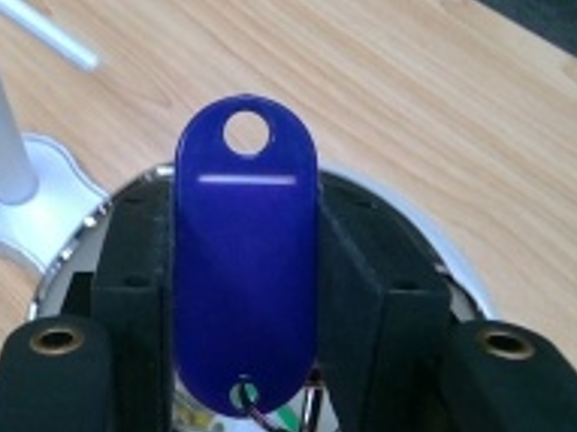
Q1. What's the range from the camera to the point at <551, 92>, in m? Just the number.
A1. 0.358

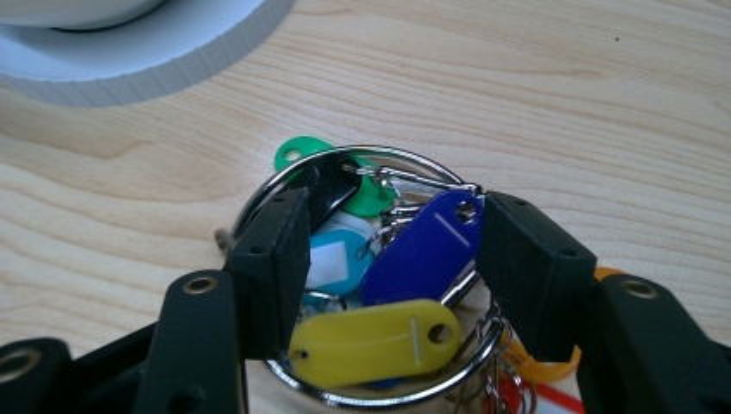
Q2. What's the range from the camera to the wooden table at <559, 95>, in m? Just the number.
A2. 0.153

